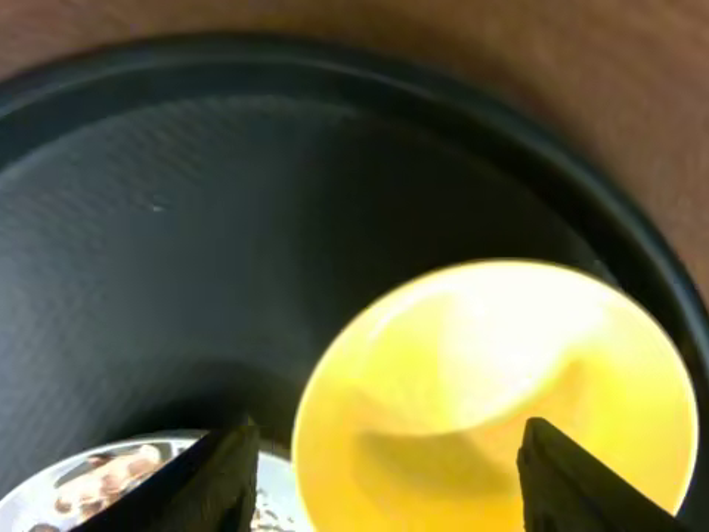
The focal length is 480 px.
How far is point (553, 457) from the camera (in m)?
0.076
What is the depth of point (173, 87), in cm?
16.1
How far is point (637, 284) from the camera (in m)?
0.176
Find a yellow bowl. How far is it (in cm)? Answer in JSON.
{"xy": [508, 386], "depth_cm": 18.3}
